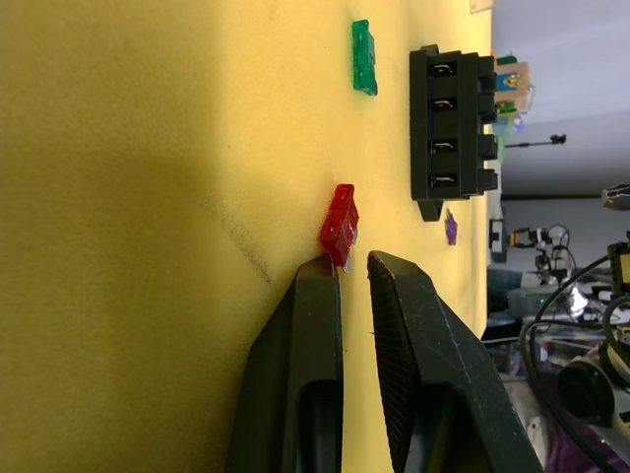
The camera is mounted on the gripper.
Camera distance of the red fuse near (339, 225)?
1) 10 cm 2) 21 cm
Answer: 1
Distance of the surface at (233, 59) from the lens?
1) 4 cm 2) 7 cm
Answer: 2
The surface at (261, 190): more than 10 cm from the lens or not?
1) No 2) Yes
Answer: 1
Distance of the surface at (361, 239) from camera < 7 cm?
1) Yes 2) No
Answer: 2
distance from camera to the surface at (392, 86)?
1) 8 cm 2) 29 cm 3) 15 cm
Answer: 3
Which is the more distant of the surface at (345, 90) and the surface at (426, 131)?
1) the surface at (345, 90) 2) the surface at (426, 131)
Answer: 2
